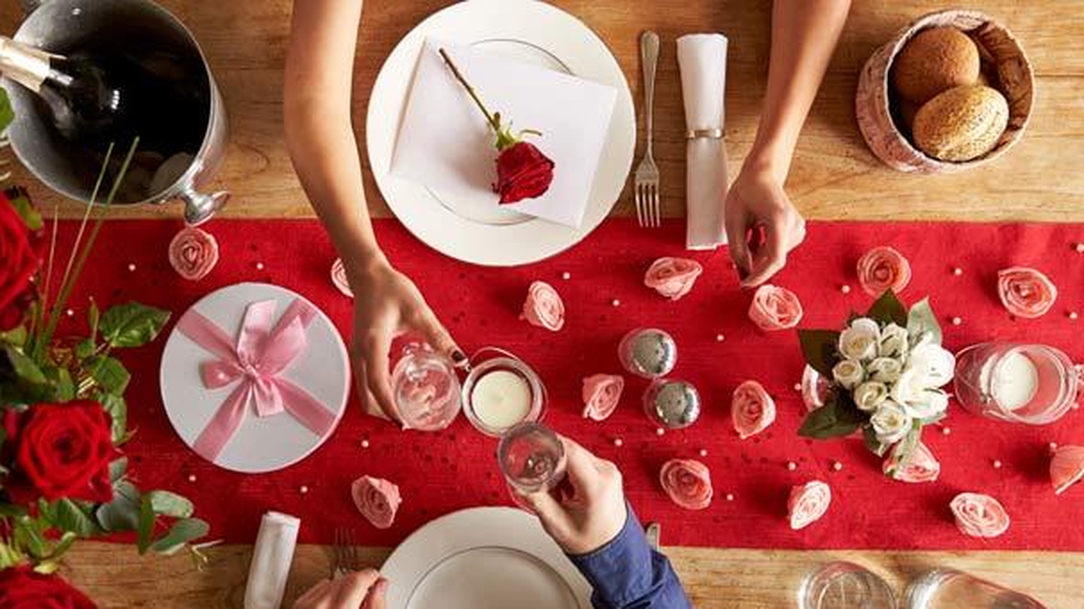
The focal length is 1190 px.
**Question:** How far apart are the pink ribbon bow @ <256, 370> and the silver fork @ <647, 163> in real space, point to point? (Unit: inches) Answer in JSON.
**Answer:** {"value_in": 17.3}

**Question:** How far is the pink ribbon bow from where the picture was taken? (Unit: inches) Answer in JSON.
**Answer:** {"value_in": 46.3}

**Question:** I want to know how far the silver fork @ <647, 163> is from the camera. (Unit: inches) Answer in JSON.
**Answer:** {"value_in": 46.6}

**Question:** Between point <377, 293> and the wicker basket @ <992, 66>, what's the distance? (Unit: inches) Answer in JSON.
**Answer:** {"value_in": 24.8}

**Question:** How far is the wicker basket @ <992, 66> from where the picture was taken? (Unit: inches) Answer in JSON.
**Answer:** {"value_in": 45.1}

